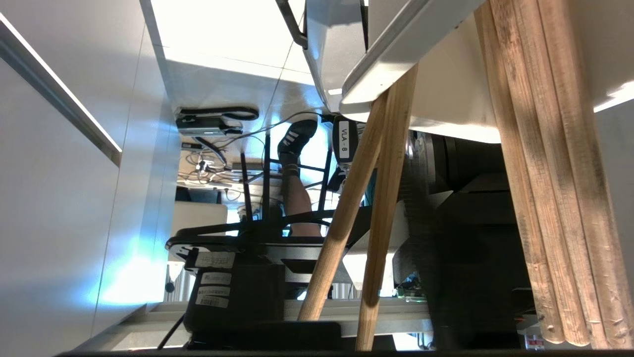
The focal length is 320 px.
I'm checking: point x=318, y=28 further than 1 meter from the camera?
no
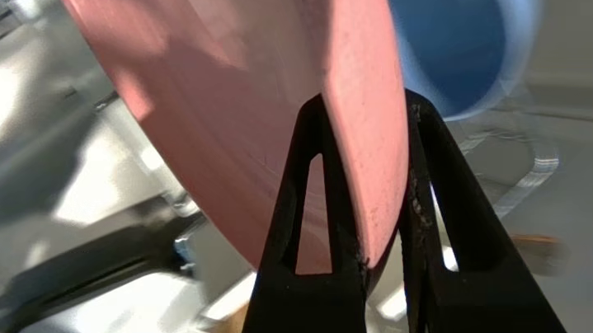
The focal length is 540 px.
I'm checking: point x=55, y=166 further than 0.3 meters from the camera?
yes
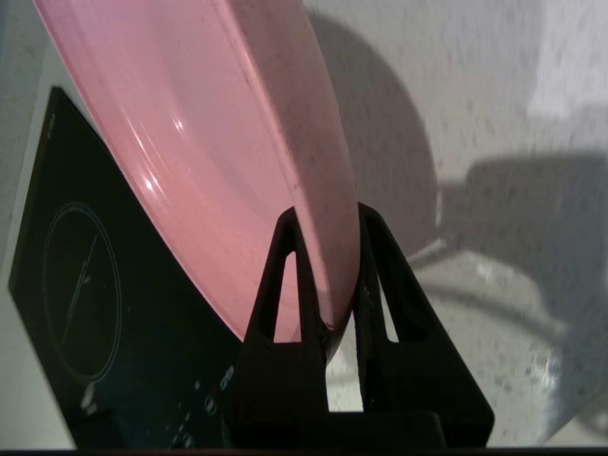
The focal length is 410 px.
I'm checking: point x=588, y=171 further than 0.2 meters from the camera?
no
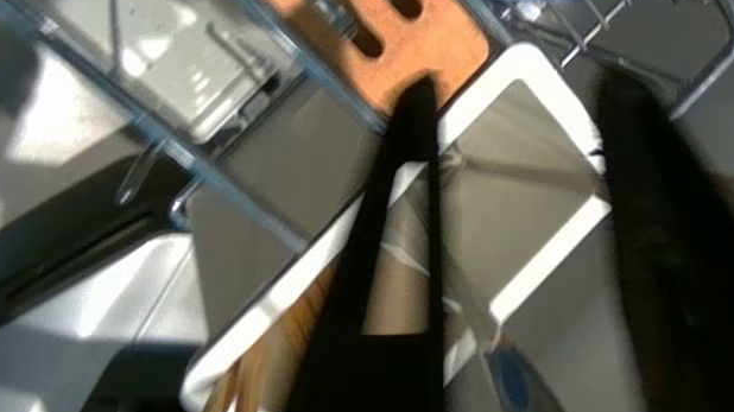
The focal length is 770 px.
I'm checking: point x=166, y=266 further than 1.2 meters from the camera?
no
